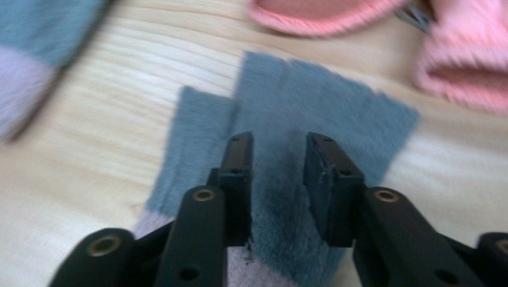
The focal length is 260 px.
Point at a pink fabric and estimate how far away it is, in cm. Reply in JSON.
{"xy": [298, 17], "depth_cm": 14.3}
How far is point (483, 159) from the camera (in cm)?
12.6
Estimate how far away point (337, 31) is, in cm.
14.8
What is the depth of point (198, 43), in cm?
16.2
